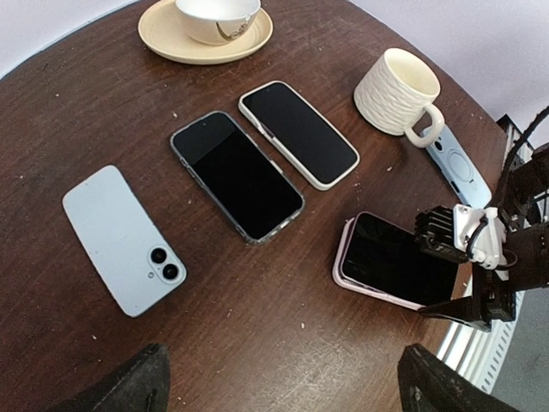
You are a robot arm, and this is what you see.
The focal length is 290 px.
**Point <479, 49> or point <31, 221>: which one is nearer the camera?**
point <31, 221>

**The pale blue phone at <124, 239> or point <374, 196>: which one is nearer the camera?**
pale blue phone at <124, 239>

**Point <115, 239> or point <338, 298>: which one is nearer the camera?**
point <115, 239>

